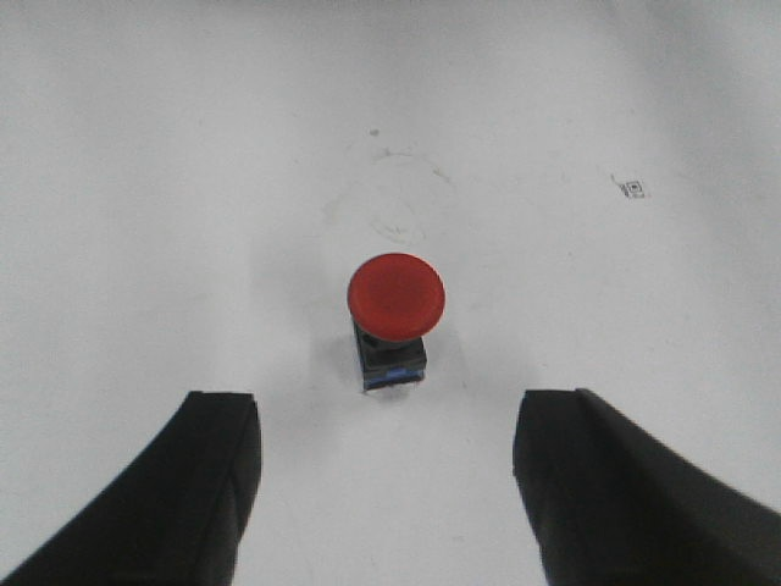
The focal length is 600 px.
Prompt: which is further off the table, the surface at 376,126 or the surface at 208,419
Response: the surface at 208,419

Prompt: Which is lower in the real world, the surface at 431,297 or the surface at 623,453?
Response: the surface at 431,297

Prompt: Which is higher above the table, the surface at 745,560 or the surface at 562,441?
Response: the surface at 745,560

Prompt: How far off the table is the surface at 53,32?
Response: about 0mm

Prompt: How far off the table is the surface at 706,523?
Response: about 215mm

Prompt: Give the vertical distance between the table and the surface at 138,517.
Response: about 202mm

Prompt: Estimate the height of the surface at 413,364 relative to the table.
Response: about 27mm

